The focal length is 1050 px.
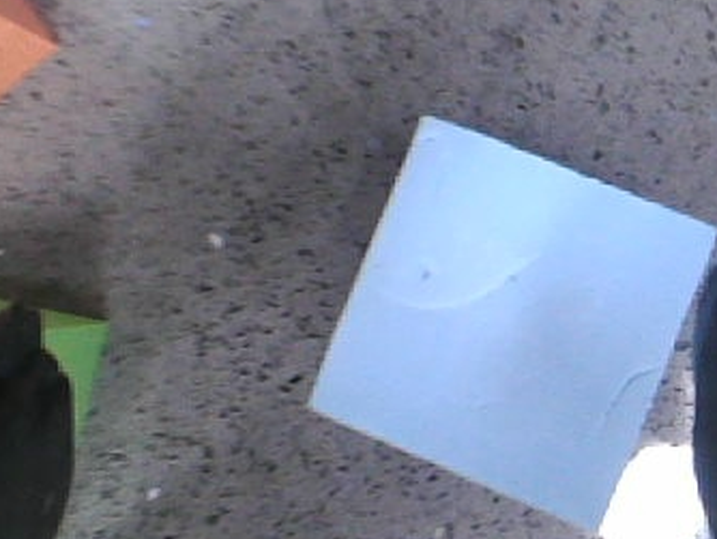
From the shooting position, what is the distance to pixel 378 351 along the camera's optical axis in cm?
19.9

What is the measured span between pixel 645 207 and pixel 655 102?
0.221 feet

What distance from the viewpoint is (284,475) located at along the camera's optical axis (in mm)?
261

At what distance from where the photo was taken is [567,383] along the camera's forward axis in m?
0.194

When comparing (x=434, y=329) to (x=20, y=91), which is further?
(x=20, y=91)

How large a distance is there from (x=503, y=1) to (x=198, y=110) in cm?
8.2

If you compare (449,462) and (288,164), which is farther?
(288,164)

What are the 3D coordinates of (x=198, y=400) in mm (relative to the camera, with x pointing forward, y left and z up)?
(265, 39, -32)

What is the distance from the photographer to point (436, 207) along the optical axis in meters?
0.199

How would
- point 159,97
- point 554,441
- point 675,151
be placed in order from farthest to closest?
1. point 159,97
2. point 675,151
3. point 554,441

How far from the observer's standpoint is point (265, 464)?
262 millimetres

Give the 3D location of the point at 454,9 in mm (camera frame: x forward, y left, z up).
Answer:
(259, -24, 65)

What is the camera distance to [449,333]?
197 mm

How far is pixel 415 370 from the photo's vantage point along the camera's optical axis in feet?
0.650

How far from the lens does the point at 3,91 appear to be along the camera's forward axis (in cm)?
27.4

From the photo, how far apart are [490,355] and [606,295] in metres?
0.024

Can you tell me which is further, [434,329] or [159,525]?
[159,525]

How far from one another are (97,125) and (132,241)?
0.103 ft

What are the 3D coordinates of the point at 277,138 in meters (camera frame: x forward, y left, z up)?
(0.264, 0.020, 0.033)

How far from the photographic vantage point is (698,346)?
112mm

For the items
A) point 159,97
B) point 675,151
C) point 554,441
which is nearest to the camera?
point 554,441

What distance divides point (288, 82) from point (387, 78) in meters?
0.025
